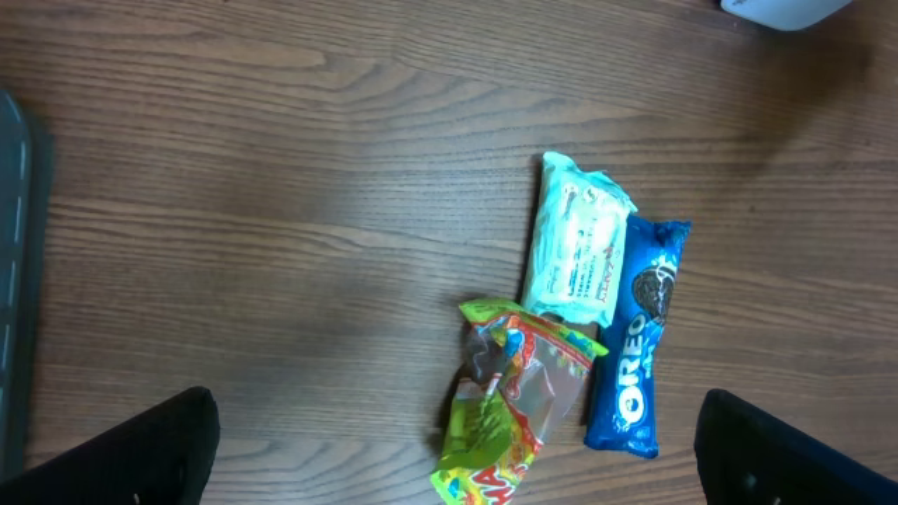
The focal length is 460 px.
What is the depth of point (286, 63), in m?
0.32
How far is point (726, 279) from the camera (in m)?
0.40
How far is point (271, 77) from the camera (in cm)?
31.9
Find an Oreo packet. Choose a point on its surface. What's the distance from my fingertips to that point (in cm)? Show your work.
Where the fingertips would meet: pixel (446, 415), depth ≈ 9.5 cm
Oreo packet: pixel (622, 414), depth ≈ 35.2 cm
Ahead = object depth − fingertip depth = 35.2 − 9.5 = 25.7 cm
Right of the fingertips ≈ 13.4 cm
Down from the fingertips ≈ 9.1 cm
Straight-line distance = √(ahead² + right² + down²) = √(25.7² + 13.4² + 9.1²) = 30.4 cm
